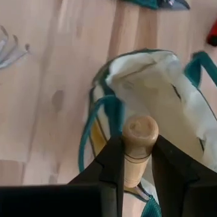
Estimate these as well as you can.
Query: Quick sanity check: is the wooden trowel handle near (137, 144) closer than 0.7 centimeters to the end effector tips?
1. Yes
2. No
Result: 2
